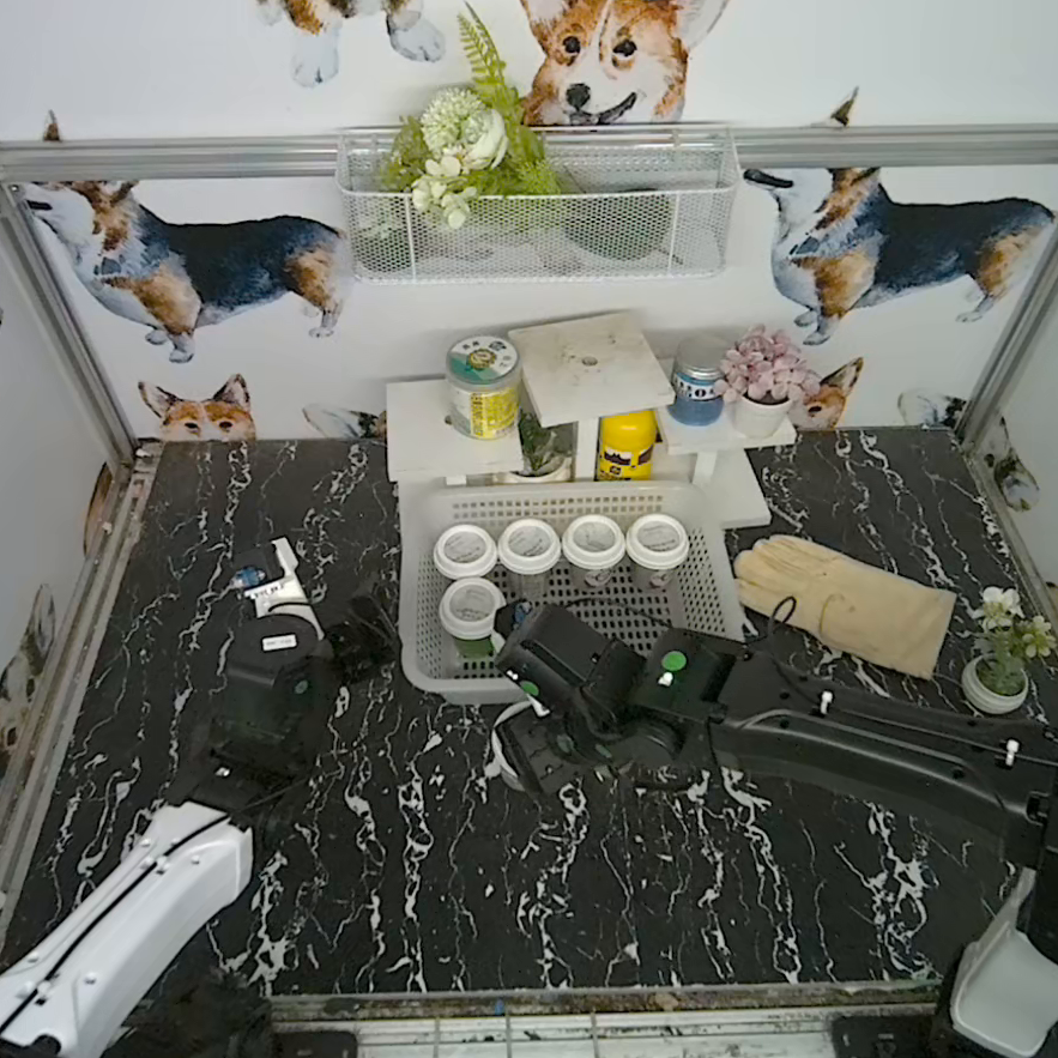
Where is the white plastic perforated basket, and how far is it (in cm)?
(705, 600), 98.7 cm
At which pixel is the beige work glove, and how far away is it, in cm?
(822, 586), 107.7 cm
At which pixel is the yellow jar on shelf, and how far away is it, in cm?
(627, 445), 109.9 cm
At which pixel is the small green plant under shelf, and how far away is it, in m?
(543, 447), 1.124 m
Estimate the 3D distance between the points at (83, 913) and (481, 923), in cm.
42.7
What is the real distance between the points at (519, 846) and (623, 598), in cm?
31.7
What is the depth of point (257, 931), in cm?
83.3
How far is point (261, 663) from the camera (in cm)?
61.8
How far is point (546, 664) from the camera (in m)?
0.61
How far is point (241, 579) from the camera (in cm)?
69.6
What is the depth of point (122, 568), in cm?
111.9
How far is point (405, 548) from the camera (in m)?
1.00
